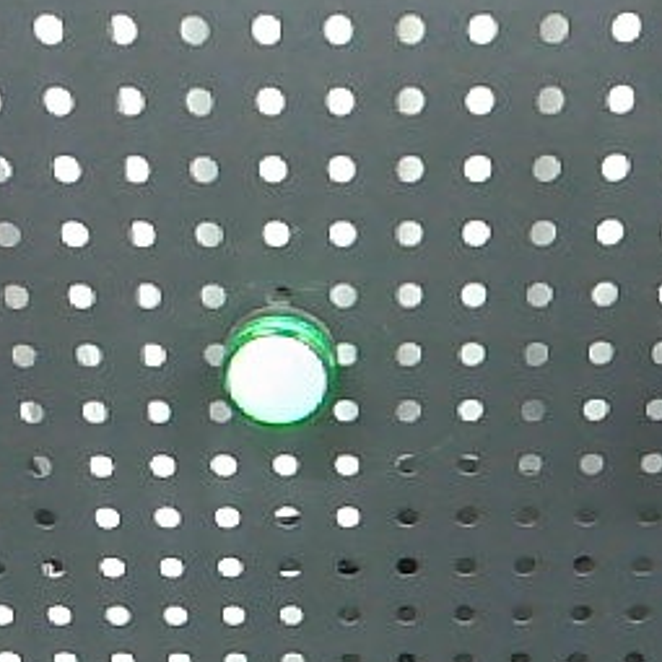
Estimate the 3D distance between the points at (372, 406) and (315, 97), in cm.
7.9
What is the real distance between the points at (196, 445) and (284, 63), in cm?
10.0
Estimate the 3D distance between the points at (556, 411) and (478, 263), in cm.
4.4
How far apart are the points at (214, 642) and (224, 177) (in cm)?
13.2
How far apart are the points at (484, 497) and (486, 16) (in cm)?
12.1
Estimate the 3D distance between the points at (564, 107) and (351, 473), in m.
0.107
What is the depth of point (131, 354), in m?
0.314
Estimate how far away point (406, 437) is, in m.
0.326
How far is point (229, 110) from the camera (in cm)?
28.9
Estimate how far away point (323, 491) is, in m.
0.332
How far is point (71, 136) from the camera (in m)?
0.290
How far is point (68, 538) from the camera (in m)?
0.339
